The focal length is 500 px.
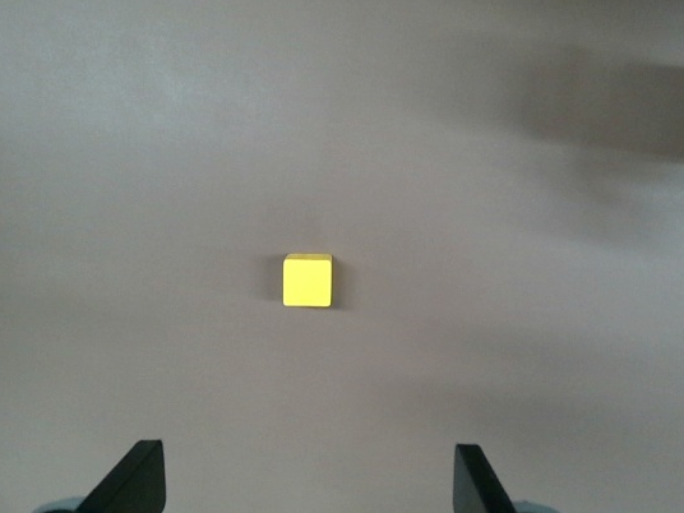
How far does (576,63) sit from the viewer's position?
525 mm

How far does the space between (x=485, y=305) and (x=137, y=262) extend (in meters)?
0.402

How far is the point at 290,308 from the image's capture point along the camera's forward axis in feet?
1.865

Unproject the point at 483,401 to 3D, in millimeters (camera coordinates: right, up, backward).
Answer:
(167, -172, -577)

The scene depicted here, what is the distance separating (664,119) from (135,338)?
0.640 m

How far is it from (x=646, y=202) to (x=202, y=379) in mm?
545

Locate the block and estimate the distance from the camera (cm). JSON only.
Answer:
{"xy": [309, 281], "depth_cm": 51.2}

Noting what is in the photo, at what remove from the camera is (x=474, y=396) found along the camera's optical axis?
57.6 cm

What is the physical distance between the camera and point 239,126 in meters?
0.543

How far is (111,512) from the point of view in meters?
0.114

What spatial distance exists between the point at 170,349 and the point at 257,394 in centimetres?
11.6

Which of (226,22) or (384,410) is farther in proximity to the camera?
(384,410)

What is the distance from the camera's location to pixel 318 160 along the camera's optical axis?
0.546 meters

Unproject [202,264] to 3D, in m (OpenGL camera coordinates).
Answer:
(-0.159, -0.010, -0.565)

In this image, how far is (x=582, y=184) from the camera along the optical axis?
1.777ft

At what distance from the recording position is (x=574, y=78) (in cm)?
52.8
